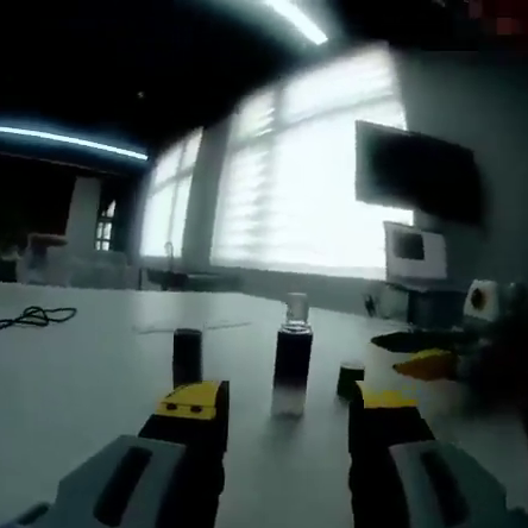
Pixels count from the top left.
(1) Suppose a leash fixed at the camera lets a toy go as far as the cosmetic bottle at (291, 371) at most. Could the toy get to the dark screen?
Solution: no
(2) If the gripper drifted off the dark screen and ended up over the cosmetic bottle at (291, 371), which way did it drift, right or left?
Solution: left
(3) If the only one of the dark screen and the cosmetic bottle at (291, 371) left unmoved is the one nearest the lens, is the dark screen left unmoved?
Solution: no
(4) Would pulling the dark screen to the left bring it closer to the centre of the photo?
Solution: yes
